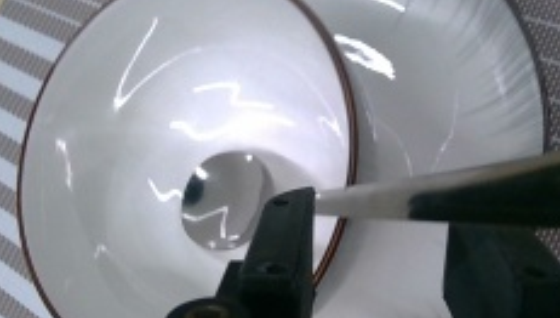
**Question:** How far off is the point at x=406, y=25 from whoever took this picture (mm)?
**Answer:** It's roughly 195 millimeters from the lens.

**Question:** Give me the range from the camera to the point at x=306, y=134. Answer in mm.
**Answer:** Looks like 187 millimeters.

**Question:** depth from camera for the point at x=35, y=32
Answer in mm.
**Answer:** Depth: 299 millimeters.

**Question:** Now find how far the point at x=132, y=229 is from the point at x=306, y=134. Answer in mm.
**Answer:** Somewhere around 70 millimeters.

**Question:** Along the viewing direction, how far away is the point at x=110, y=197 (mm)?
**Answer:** Somewhere near 185 millimeters.

